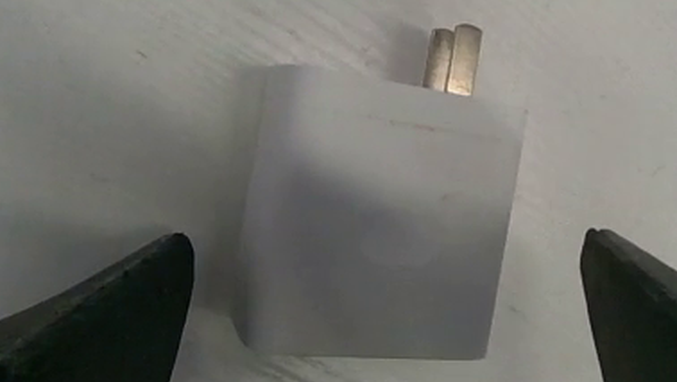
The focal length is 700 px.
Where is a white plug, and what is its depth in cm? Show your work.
Position in the image: (382, 191)
Endpoints: (253, 173), (508, 209)
Apparent size = √((508 - 253)² + (209 - 173)²) = 258 px
Physical size ≈ 5.6 cm
Depth = focal length × physical size / apparent size = 700 × 5.6 / 258 = 15.2 cm
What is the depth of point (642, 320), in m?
0.111
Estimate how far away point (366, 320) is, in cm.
14.7
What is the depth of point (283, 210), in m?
0.139
